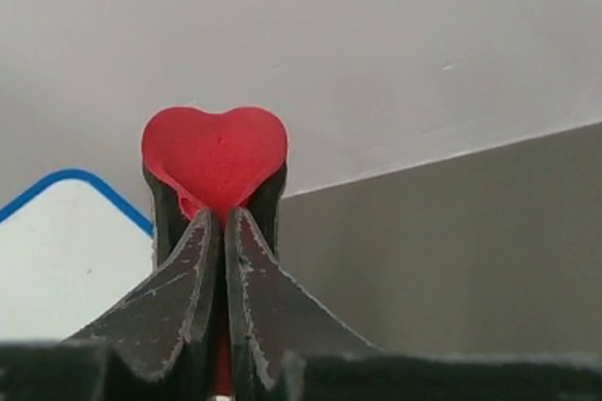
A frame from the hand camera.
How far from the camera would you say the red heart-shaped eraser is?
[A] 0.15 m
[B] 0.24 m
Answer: A
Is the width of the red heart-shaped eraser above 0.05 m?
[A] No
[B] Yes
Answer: A
